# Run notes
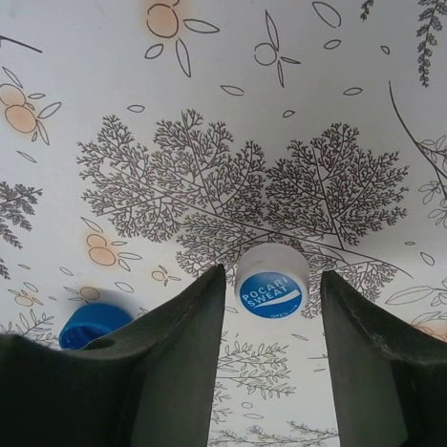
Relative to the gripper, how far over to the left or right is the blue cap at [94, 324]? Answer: left 7.7 cm
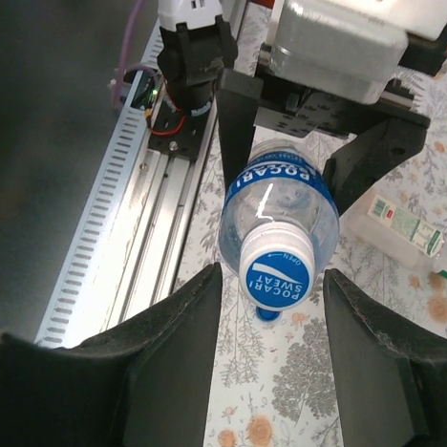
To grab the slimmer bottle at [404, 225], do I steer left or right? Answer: right
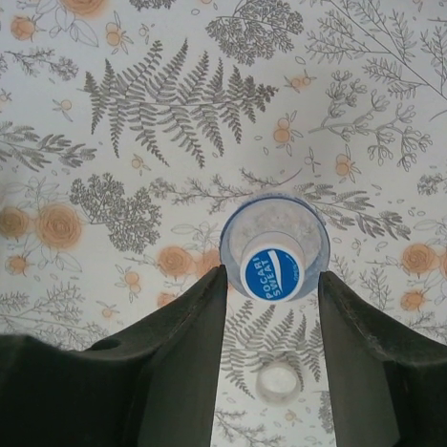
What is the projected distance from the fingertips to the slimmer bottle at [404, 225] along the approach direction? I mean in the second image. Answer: 25.4 cm
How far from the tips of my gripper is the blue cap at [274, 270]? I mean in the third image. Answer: 1.9 cm
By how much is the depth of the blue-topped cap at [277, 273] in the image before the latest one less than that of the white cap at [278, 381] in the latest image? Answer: 21.2 cm
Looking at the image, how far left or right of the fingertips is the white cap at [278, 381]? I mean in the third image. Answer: right 0.3 cm
